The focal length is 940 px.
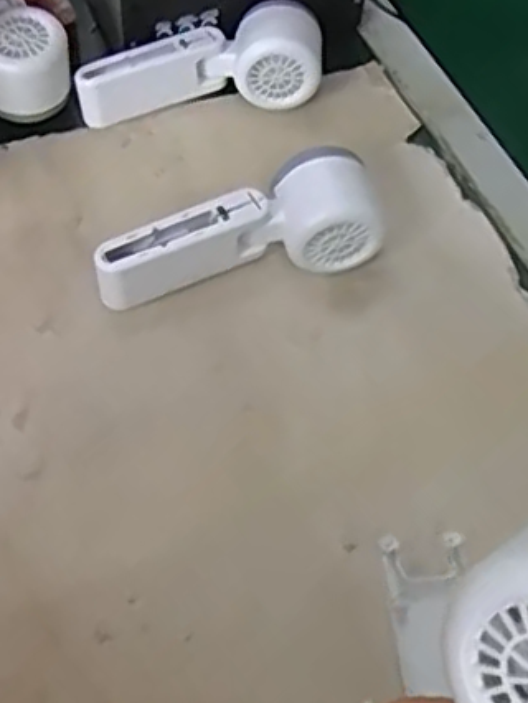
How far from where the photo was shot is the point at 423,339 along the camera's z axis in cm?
52.7

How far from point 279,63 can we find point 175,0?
81 millimetres

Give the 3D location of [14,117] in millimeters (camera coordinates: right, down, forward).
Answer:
(-162, -151, 584)

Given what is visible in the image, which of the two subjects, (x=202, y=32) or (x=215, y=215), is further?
(x=202, y=32)

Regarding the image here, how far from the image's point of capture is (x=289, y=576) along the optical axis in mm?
452

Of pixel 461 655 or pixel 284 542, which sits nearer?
pixel 461 655

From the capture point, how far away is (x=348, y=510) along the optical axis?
1.544ft

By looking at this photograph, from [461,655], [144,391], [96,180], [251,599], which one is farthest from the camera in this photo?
[96,180]

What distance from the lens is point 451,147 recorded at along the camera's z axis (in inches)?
24.08

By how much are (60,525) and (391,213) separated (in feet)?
0.891

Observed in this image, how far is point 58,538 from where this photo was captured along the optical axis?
45.1cm

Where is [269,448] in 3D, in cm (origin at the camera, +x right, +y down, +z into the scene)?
(0.2, 4.7, 48.0)

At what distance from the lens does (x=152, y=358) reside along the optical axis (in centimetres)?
50.8

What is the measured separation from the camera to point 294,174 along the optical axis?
533 mm

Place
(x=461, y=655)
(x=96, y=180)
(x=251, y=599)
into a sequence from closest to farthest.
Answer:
(x=461, y=655), (x=251, y=599), (x=96, y=180)

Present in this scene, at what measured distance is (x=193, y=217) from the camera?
518 mm

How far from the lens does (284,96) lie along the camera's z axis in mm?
616

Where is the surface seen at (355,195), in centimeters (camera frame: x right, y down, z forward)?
(5.1, -8.8, 52.3)

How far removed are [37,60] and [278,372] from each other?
0.813ft

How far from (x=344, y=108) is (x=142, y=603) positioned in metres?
0.360

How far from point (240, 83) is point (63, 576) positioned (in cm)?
33.6

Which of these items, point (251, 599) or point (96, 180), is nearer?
point (251, 599)

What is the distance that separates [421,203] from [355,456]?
0.182 metres
